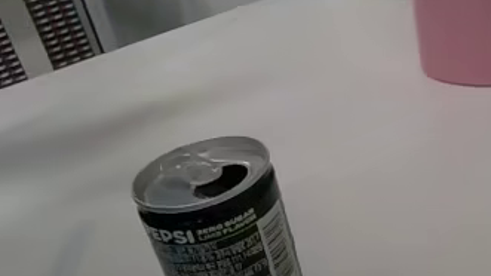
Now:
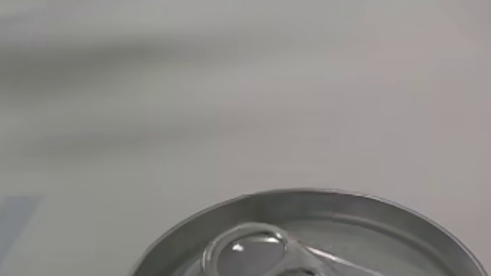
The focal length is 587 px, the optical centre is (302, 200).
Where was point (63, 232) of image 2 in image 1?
[108, 235]
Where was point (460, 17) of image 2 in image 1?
[387, 37]
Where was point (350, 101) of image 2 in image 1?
[298, 116]
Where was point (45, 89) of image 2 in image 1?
[81, 155]
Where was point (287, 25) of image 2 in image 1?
[252, 73]
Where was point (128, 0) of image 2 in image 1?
[131, 81]
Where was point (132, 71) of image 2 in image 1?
[141, 130]
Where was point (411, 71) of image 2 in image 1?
[344, 86]
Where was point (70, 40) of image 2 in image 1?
[93, 119]
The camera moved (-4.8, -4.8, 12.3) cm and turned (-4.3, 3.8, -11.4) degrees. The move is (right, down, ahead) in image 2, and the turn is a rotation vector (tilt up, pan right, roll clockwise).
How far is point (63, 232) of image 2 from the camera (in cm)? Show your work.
Same point in image 1: (108, 235)
Lens distortion: small
Without the rotation = (108, 235) rotated by (4.3, -3.8, 11.4) degrees = (65, 148)
Parallax in y = 148 - 232 = -84 px
Pixels from centre = 148 - 200 = -52 px
Depth = (focal length · move down - pixels from centre · move ahead) / parallax = (587 · (-4.8) - (-52) · 12.3) / (-84) = (-2817.6 - (-639.6)) / (-84) = -2178 / (-84) = 25.9 cm
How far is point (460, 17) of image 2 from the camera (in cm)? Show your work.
Same point in image 1: (387, 37)
Lens distortion: small
Without the rotation = (387, 37) rotated by (4.3, -3.8, 11.4) degrees = (385, 7)
Parallax in x = 385 - 460 = -75 px
Pixels from centre = 385 - 302 = 83 px
Depth = (focal length · move right - pixels from centre · move ahead) / parallax = (587 · (-4.8) - 83 · 12.3) / (-75) = (-2817.6 - 1020.9) / (-75) = -3838.5 / (-75) = 51.2 cm
